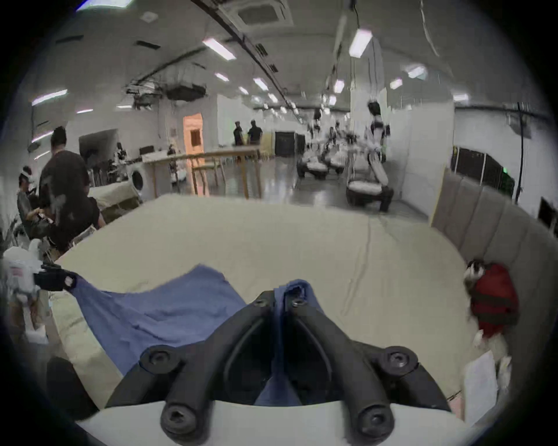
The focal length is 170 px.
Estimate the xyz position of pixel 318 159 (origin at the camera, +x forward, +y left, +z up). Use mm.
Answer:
(3716, -960, 1545)

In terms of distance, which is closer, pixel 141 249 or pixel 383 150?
pixel 141 249

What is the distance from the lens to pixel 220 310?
331 millimetres

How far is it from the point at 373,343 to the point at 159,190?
3.01m

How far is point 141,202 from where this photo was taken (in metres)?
1.67

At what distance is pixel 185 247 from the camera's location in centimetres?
54.3

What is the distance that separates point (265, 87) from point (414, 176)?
680.5 cm

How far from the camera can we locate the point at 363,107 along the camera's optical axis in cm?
397.7

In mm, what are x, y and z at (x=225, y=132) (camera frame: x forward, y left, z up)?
(6246, 2312, 3935)

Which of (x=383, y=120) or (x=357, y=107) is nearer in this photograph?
(x=383, y=120)

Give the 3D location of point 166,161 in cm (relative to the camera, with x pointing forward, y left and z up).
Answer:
(175.8, 148.9, 81.3)

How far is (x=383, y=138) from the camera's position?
168.9cm

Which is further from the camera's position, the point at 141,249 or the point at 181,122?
the point at 181,122

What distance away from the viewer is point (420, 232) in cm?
65.2

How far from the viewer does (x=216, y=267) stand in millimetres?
465

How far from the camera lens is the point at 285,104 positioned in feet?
21.19

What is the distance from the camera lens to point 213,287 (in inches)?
15.34

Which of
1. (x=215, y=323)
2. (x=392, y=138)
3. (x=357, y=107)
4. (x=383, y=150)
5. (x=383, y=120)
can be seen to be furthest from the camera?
(x=357, y=107)

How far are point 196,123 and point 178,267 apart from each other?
7692 millimetres

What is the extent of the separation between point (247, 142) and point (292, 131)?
274.5 centimetres

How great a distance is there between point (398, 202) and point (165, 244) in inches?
125.34

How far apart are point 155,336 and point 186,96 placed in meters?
7.68

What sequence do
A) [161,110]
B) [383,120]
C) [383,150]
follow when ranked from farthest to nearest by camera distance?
[161,110], [383,150], [383,120]
